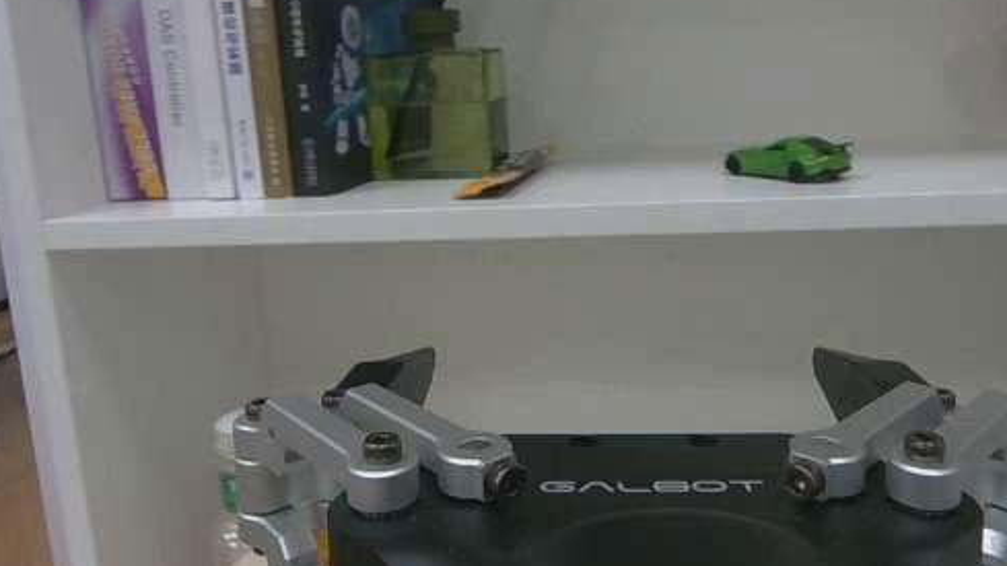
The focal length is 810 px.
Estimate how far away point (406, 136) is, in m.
0.566
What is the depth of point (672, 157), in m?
0.610
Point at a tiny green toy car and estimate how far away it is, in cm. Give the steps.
Pixel: (797, 157)
Edges: (725, 159), (851, 159)
Apparent size = 851 - 725 = 126 px
Physical size: about 7.8 cm
Distance = focal length * physical size / apparent size = 810 * 7.8 / 126 = 50.1 cm
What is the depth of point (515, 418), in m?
0.727
